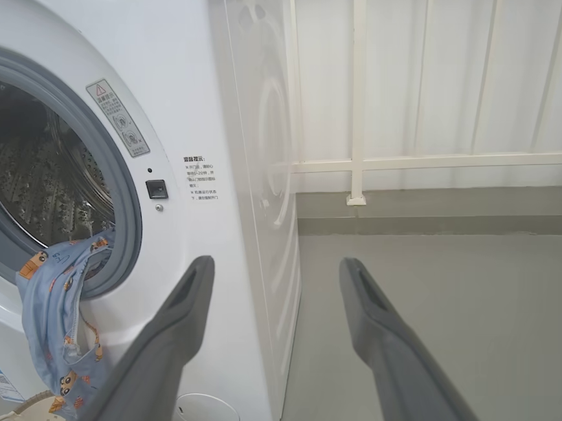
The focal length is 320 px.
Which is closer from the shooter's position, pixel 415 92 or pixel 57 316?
pixel 57 316

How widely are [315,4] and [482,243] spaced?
2.965 feet

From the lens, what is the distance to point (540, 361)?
1.955ft

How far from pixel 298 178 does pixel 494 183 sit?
73.1 centimetres

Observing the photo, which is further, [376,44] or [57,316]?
[376,44]

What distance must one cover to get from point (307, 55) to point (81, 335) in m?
1.029

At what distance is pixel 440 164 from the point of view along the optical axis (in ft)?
3.785

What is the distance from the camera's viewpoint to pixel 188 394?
0.474 metres

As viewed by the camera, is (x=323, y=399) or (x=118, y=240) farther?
(x=323, y=399)

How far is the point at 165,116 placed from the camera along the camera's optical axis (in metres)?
0.301

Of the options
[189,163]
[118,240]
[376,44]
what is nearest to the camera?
[189,163]

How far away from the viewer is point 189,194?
1.079 ft

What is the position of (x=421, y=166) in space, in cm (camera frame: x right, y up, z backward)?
(49.8, 15.2, -116.7)

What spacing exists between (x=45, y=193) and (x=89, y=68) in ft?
1.366

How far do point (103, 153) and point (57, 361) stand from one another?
0.305 metres

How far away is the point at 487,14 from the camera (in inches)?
39.38

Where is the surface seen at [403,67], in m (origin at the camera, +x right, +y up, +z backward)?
(0.395, 0.457, -1.087)

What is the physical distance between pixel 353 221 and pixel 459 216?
1.109 feet

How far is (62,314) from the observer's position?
0.423 meters

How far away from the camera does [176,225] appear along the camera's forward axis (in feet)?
1.208

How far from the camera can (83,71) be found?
1.044ft

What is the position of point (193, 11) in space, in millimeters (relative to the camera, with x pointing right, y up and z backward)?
(-68, 155, -262)

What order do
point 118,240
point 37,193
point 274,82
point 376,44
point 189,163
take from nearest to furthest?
point 189,163, point 118,240, point 274,82, point 37,193, point 376,44
